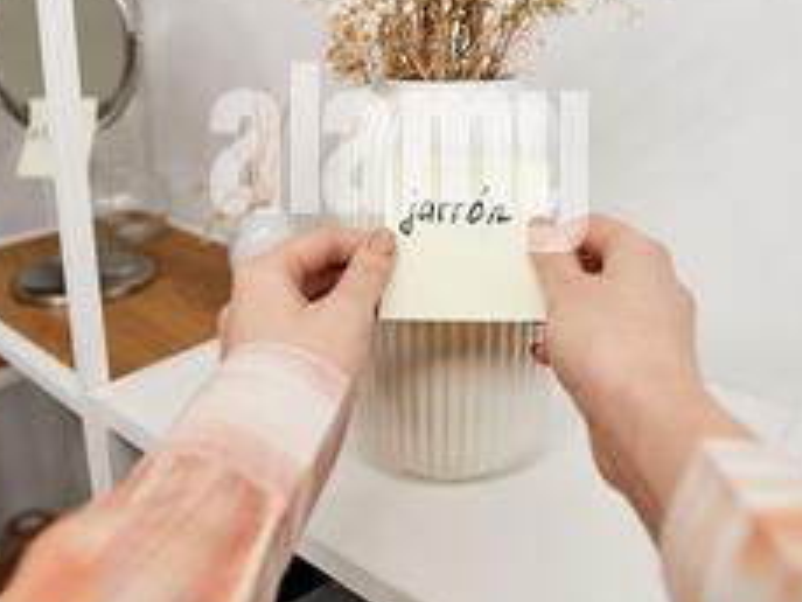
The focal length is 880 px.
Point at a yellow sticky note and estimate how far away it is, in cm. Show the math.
Location: (467, 243)
Endpoints: (429, 320), (506, 162)
Span in the image = √((506 − 429)² + (320 − 162)²) = 176 px
True span ≈ 8.3 cm
Depth = focal length × true span ÷ span in the image = 880 × 8.3 ÷ 176 = 41.5 cm
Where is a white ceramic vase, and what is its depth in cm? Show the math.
Location: (446, 362)
Endpoints: (404, 85), (464, 477)
Span in the image = √((464 − 404)² + (477 − 85)²) = 397 px
True span ≈ 20.5 cm
Depth = focal length × true span ÷ span in the image = 880 × 20.5 ÷ 397 = 45.4 cm
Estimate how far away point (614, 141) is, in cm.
60.3
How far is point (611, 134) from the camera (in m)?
0.603
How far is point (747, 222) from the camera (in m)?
0.550
